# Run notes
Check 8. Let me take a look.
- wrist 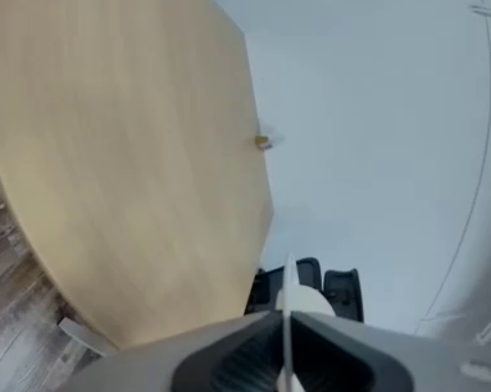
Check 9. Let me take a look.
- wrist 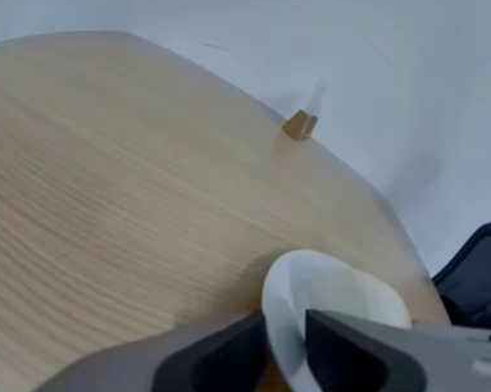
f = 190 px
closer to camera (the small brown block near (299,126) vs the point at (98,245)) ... point at (98,245)
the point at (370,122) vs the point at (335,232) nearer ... point at (335,232)
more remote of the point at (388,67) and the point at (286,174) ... point at (388,67)
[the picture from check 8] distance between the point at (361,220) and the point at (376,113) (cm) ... 65.2
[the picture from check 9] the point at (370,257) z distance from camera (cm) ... 23.5
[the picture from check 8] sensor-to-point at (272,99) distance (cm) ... 95.9
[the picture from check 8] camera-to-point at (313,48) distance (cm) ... 82.4
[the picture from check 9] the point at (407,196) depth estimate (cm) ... 55.5
